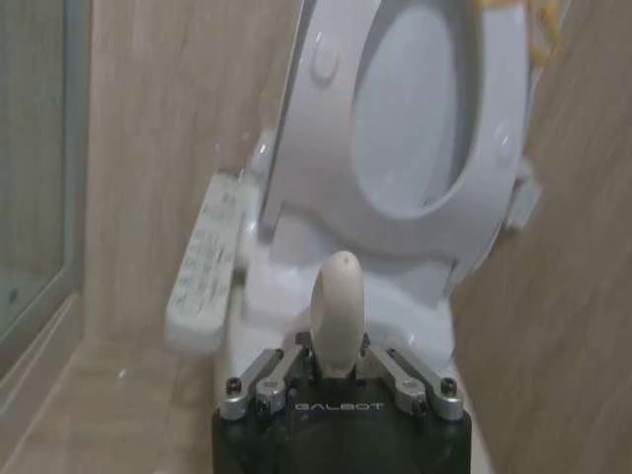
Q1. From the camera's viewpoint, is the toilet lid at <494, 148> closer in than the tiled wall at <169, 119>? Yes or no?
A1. yes

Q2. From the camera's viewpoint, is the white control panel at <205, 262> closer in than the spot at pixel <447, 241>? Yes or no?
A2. yes

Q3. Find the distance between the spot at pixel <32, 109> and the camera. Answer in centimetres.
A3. I'd say 62.7 centimetres.

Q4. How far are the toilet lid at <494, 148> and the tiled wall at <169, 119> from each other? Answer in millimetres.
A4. About 650 millimetres.

